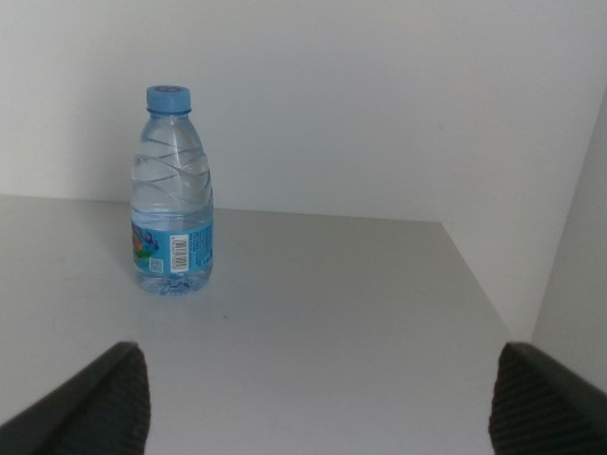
1. What is the distance between the camera and the bottle @ column 172, row 194 (millimeters)?
The camera is 459mm from the bottle @ column 172, row 194.
2. What's the lateral misalignment of the bottle @ column 172, row 194 relative to the jaws (millimeters)?
106mm to the left, roughly.
